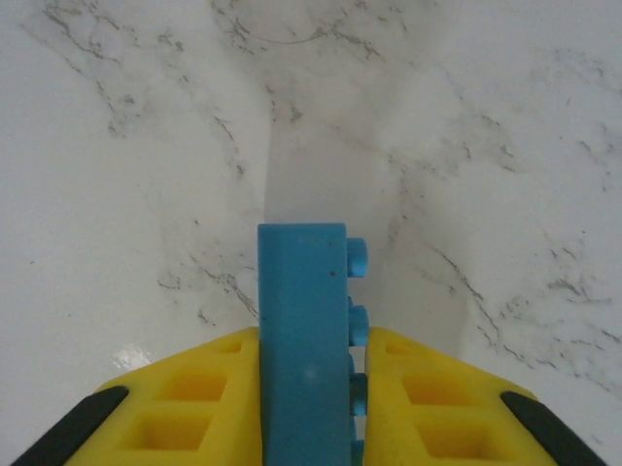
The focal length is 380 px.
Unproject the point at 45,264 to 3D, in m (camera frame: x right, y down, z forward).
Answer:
(-0.078, 0.010, 0.111)

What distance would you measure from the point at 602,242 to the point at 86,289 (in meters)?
0.155

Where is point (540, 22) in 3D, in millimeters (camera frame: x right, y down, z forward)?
(71, -64, 116)

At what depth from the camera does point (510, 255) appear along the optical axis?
114mm

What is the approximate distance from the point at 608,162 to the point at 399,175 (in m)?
0.065

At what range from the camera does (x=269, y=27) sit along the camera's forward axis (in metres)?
0.115

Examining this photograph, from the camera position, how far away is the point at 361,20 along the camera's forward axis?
11.5 centimetres

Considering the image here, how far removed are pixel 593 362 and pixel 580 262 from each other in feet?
0.099

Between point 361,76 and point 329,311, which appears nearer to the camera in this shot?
point 329,311

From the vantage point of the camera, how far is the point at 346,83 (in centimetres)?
11.5

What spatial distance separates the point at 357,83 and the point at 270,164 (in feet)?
0.118

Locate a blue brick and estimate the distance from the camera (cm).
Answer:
(302, 311), 8.1 cm

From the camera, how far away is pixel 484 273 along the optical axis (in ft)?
0.373

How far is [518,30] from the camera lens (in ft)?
0.381

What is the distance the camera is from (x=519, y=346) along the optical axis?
4.46 inches

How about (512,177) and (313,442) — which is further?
(512,177)

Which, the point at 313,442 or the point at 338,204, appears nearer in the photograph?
the point at 313,442

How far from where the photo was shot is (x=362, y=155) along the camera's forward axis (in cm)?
11.4
